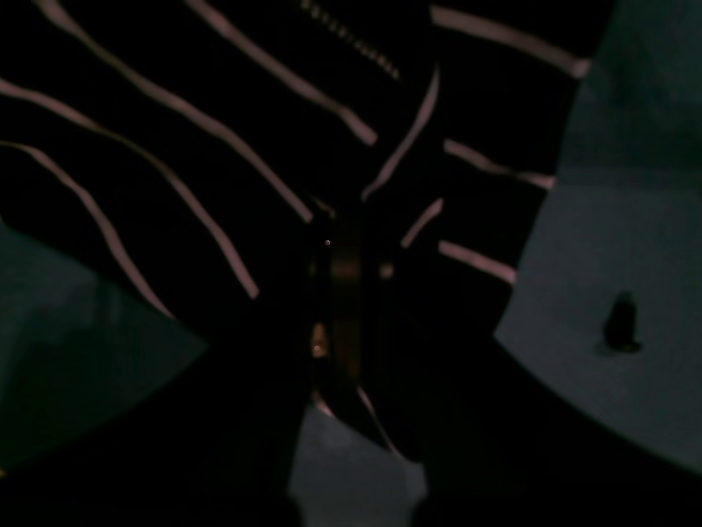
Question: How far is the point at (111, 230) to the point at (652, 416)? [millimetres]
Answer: 168 mm

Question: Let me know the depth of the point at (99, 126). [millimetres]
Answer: 110 mm

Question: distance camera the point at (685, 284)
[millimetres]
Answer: 105 mm

